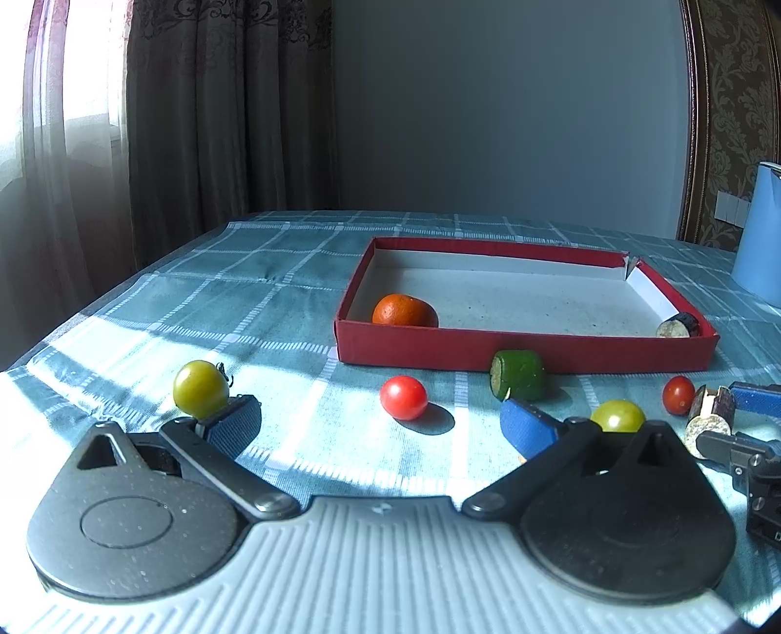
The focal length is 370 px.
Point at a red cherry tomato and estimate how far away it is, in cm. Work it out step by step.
Location: (402, 395)
Edge pixels: (387, 381), (421, 414)
Span in pixels = √((421 − 387)² + (414 − 381)²) = 47 px
True span ≈ 2.7 cm
Depth = focal length × true span / span in pixels = 370 × 2.7 / 47 = 21.3 cm
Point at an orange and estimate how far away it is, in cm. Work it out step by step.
Location: (397, 309)
Edge pixels: (375, 308), (435, 311)
Span in pixels = √((435 − 375)² + (311 − 308)²) = 60 px
True span ≈ 4.1 cm
Depth = focal length × true span / span in pixels = 370 × 4.1 / 60 = 25.3 cm
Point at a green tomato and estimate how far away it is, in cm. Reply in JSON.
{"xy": [614, 414], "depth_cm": 16.1}
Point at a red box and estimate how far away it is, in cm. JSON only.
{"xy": [573, 296], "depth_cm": 34.5}
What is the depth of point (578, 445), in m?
0.08
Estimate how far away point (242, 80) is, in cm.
81.1
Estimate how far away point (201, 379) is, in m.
0.19
